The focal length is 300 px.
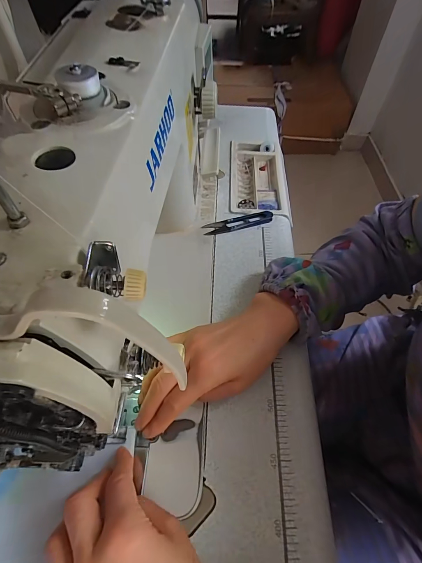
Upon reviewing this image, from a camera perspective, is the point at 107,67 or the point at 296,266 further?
the point at 296,266

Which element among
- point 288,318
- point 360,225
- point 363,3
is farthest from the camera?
point 363,3

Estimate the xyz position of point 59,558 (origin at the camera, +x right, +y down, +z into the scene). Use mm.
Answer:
(-102, 187, 203)

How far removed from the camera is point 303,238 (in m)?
2.138

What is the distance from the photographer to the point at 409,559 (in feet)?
1.137

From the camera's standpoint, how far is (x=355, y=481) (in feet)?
1.395

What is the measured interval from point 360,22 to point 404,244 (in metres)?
1.909

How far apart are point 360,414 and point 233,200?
0.382 m

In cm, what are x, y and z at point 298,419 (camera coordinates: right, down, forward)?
(9.0, 14.1, 30.0)

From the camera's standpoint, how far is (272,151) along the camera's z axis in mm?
554

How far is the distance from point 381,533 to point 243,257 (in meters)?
0.402

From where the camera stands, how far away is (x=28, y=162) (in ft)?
0.560

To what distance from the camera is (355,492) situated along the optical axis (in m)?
0.415

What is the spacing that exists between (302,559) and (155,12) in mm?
495

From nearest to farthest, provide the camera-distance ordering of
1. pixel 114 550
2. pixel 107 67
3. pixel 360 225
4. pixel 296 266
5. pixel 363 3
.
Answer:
pixel 114 550 → pixel 107 67 → pixel 296 266 → pixel 360 225 → pixel 363 3

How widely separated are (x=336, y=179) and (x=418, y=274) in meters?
1.791

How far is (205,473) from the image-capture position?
272 mm

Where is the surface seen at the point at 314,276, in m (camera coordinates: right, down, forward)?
(0.115, -0.005, 0.329)

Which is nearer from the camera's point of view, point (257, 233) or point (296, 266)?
point (296, 266)

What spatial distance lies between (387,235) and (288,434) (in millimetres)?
258

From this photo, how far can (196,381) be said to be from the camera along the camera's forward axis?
26.6cm

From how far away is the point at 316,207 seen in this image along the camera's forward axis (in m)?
2.042

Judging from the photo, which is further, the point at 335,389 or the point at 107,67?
the point at 335,389
